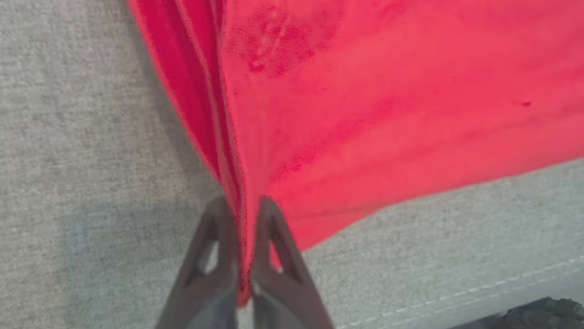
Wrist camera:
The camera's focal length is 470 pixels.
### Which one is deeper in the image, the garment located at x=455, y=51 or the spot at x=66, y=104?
garment located at x=455, y=51

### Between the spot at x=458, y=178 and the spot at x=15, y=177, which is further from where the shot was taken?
spot at x=458, y=178

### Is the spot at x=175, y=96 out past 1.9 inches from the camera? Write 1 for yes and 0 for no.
1

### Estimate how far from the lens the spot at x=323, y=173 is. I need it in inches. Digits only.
5.4

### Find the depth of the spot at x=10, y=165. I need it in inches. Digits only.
4.3

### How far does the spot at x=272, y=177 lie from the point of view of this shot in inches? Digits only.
5.0

